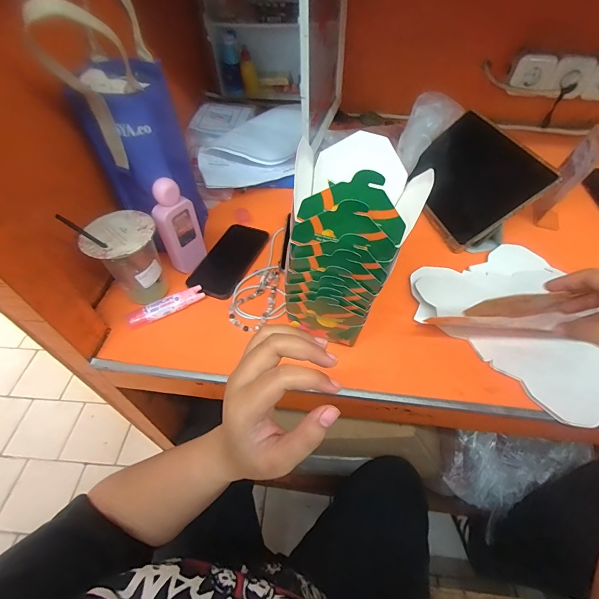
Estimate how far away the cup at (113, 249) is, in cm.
48.4
